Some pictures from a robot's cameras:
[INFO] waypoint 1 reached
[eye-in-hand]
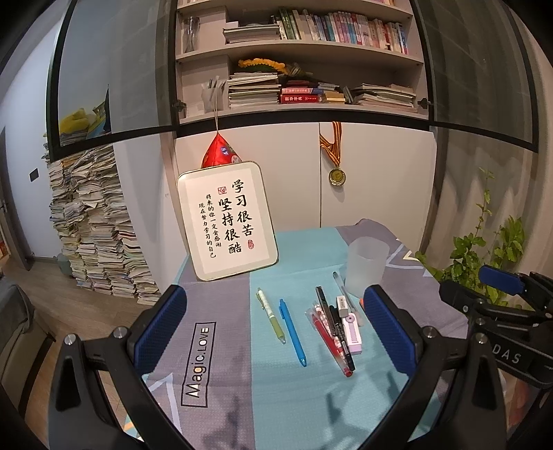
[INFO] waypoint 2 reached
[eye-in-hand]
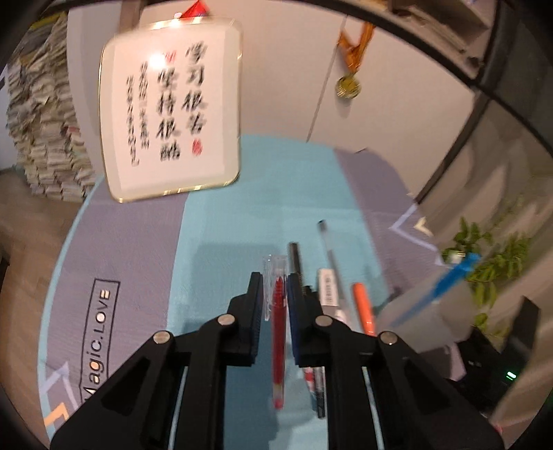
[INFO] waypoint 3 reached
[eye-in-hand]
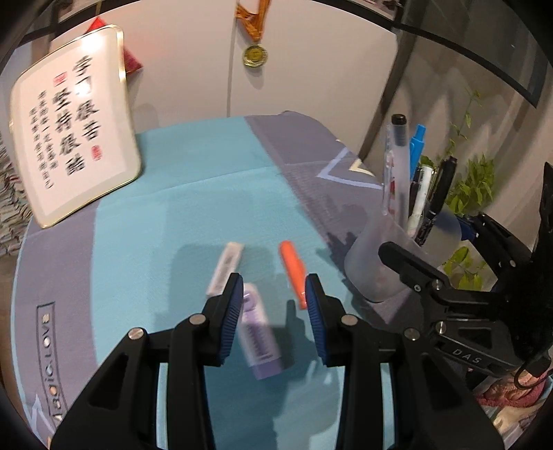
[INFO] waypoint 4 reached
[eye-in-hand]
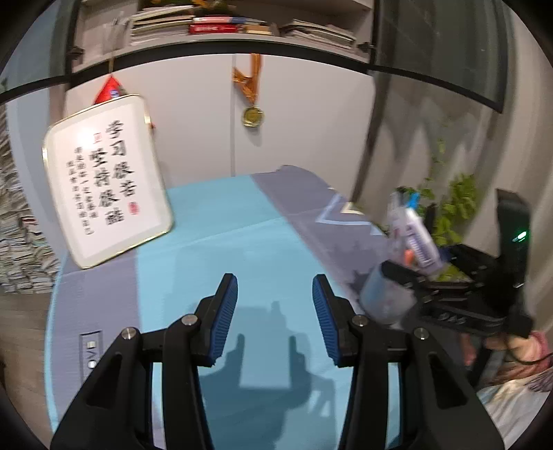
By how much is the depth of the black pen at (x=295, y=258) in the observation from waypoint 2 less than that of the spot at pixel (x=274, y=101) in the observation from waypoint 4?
32.9 centimeters
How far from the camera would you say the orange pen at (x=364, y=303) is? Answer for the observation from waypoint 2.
20.8 centimeters
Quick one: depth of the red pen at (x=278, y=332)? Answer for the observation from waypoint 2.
11.3 centimeters
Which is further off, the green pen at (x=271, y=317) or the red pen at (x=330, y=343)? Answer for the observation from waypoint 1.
the green pen
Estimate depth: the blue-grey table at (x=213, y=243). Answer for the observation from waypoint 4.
30.6 centimeters
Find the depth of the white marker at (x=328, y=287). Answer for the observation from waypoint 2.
20.8 centimeters
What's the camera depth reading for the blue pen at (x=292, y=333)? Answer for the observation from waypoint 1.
30.6 centimeters
